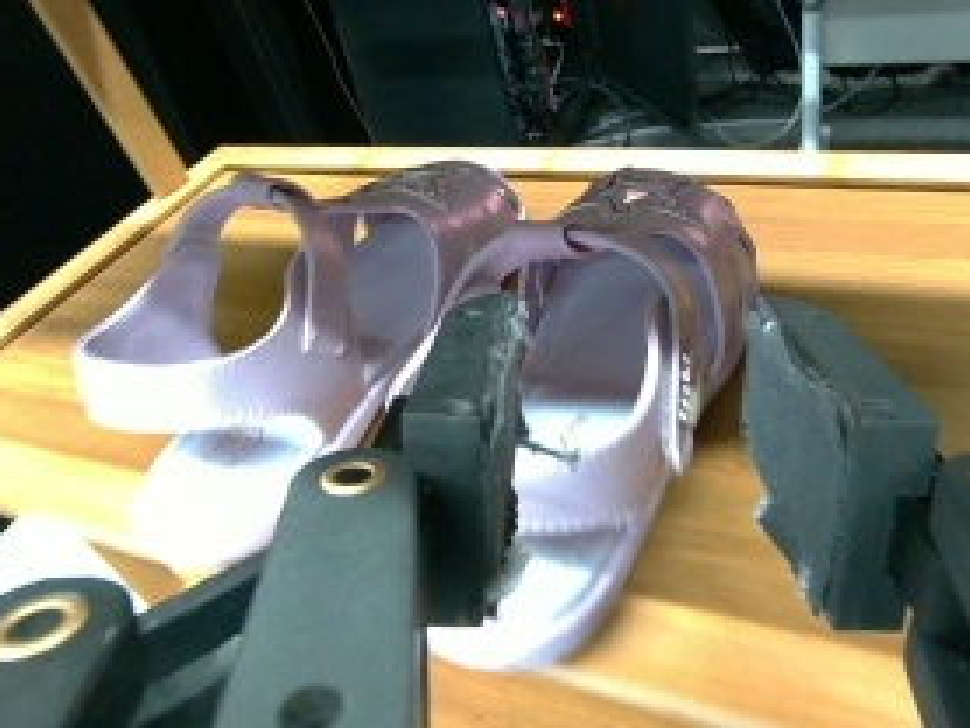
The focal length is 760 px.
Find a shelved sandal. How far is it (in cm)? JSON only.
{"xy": [260, 404], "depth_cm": 19.1}
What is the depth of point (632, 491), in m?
0.17
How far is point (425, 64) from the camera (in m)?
1.63
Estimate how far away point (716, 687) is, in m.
0.16
